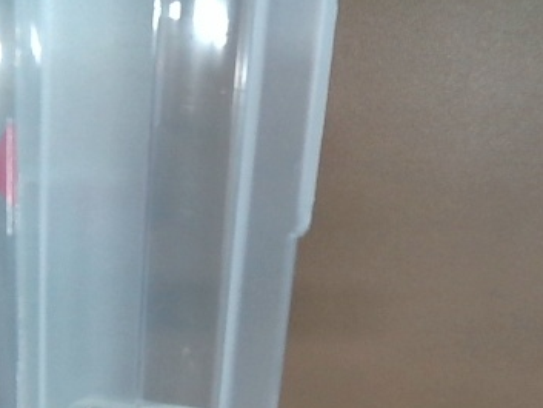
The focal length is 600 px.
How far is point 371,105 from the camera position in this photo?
297 millimetres

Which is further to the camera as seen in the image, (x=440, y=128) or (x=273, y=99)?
(x=440, y=128)

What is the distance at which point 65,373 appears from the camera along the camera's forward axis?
0.213m

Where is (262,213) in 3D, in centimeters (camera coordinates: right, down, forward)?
(-0.2, 0.3, 16.9)

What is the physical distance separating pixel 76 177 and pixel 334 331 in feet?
0.539

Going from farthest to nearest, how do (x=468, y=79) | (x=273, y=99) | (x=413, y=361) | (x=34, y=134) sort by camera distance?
(x=413, y=361), (x=468, y=79), (x=34, y=134), (x=273, y=99)

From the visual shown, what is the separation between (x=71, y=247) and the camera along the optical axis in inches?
8.44

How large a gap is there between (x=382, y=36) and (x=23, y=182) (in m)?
0.176

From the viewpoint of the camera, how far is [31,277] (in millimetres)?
208

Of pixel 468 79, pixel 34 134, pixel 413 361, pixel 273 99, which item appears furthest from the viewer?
pixel 413 361

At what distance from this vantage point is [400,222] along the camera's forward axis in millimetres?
305

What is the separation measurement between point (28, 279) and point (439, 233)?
19.6cm

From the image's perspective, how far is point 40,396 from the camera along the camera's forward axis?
20.7cm

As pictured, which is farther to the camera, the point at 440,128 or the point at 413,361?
the point at 413,361

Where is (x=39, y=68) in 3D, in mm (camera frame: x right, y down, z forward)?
(-76, -44, 204)

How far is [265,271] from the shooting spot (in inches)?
6.77

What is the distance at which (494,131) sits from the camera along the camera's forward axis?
294 mm

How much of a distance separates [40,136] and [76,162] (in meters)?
0.015

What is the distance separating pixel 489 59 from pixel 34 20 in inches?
7.94

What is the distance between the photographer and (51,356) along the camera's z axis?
8.23 inches

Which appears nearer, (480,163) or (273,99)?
(273,99)

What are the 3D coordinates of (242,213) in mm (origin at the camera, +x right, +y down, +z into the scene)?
(-8, 3, 169)

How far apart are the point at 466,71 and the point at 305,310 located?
14.6 cm
